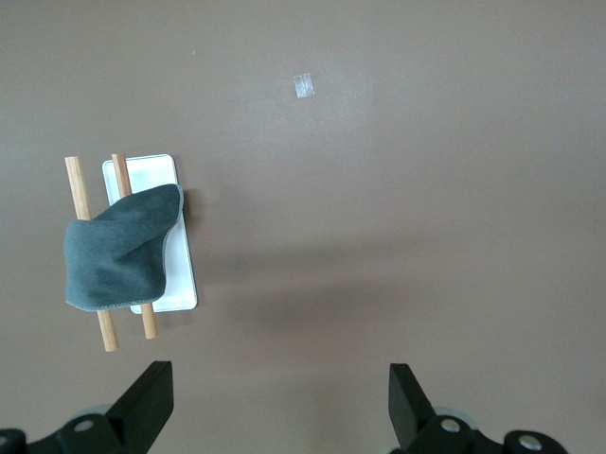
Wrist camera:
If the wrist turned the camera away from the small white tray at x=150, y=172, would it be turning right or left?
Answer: Right.
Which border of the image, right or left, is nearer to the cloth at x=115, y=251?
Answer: Left.
